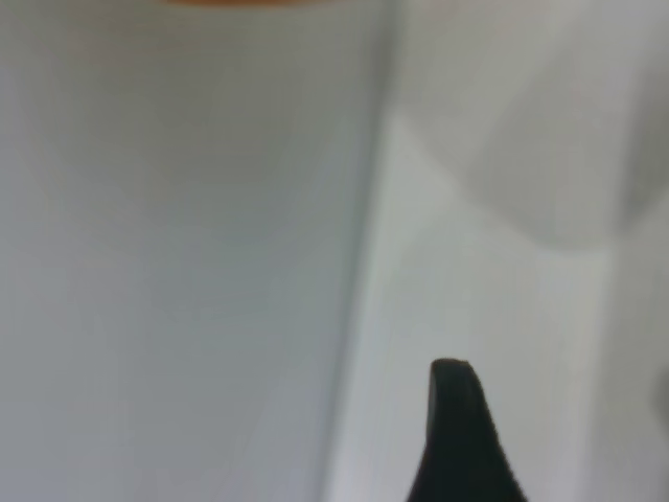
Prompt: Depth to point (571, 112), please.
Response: about 36 centimetres

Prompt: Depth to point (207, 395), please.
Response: about 39 centimetres

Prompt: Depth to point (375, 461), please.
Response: about 42 centimetres

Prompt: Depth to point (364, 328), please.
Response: about 44 centimetres

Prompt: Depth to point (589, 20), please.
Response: about 36 centimetres

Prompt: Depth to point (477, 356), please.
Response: about 38 centimetres

